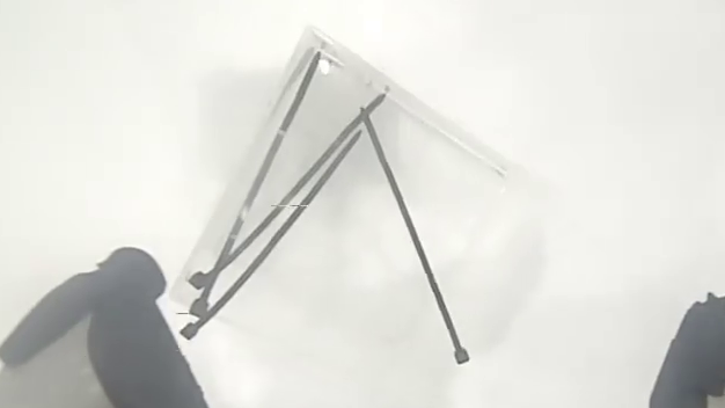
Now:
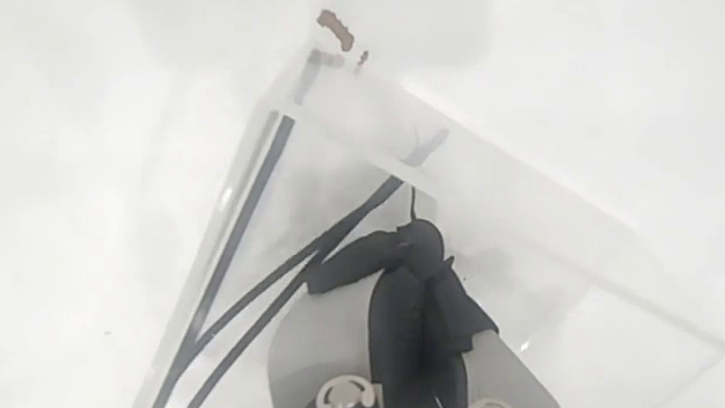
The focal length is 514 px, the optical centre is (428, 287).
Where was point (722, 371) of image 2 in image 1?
[617, 296]
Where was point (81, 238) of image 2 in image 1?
[191, 193]
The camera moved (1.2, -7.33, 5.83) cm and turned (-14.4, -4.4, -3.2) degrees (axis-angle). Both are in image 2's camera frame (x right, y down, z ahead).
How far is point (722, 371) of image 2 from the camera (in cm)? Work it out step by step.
Same point in image 1: (617, 296)
Lens distortion: small
Without the rotation = (617, 296) rotated by (14.4, 4.4, 3.2) degrees = (672, 175)
Parallax in y = 175 - 371 = -196 px
Pixels from centre = 175 - 287 = -112 px
Depth = (focal length * move down - pixels from centre * move ahead) / parallax = (514 * (-7.33) - (-112) * 5.83) / (-196) = (-3767.62 - (-652.96)) / (-196) = -3114.66 / (-196) = 15.9 cm
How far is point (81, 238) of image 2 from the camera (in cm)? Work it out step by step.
Same point in image 1: (191, 193)
Lens distortion: small
Without the rotation = (191, 193) rotated by (14.4, 4.4, 3.2) degrees = (229, 42)
Parallax in y = 42 - 238 = -196 px
Pixels from centre = 42 - 287 = -245 px
Depth = (focal length * move down - pixels from centre * move ahead) / parallax = (514 * (-7.33) - (-245) * 5.83) / (-196) = (-3767.62 - (-1428.35)) / (-196) = -2339.27 / (-196) = 11.9 cm
